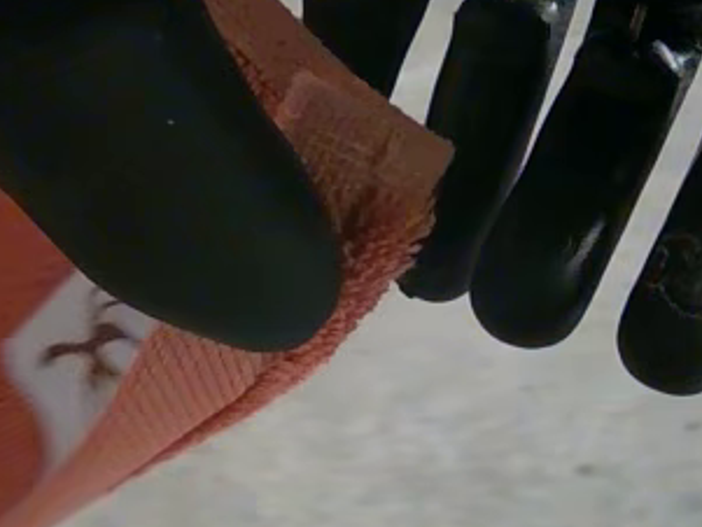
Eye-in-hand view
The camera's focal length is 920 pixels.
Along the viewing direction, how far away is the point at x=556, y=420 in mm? 687
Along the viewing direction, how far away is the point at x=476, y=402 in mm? 662
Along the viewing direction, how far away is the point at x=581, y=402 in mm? 703
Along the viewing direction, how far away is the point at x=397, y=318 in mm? 653
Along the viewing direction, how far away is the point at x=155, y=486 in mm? 550
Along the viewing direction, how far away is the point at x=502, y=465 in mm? 655
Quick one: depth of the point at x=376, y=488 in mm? 608
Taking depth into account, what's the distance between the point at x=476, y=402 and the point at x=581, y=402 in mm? 97
